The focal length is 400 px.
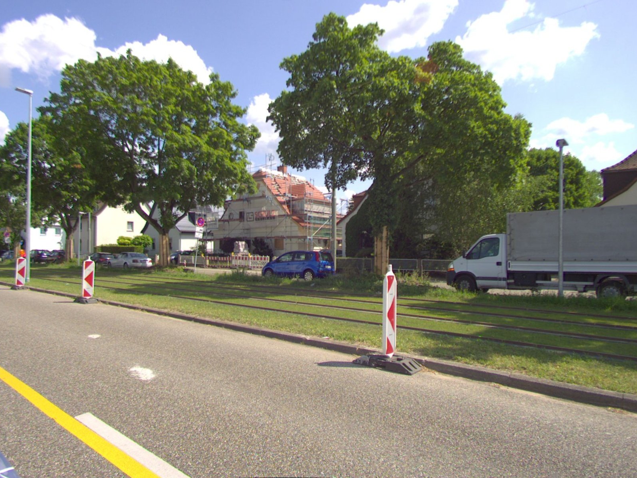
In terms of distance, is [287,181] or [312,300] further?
[287,181]

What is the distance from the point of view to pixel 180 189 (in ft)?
86.2

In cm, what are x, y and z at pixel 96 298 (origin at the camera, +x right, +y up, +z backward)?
(-676, -176, -1160)

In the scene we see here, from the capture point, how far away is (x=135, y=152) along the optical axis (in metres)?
27.1

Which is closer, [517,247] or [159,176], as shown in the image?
[517,247]

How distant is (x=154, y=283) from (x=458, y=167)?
1433 cm

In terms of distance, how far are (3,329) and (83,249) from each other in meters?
62.0

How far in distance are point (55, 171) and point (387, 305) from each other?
116ft

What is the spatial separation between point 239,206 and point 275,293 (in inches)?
1166

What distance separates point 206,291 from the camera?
48.7ft

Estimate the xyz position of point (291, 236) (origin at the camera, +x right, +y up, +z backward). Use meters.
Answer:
(-2.63, 0.22, -37.56)

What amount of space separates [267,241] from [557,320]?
1263 inches

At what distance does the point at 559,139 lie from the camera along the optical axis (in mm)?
12107

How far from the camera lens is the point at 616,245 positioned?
12108 millimetres

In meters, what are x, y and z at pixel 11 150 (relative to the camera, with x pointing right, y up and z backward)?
(-26.99, 7.54, -32.93)

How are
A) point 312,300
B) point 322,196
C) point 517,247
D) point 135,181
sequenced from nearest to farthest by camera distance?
1. point 312,300
2. point 517,247
3. point 135,181
4. point 322,196

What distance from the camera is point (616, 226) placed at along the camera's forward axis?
480 inches

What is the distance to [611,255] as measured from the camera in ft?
39.9

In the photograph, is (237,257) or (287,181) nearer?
(237,257)

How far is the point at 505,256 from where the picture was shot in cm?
1390

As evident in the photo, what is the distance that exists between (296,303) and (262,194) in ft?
97.8

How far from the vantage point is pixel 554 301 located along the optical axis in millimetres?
11445

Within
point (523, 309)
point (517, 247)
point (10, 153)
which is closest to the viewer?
point (523, 309)
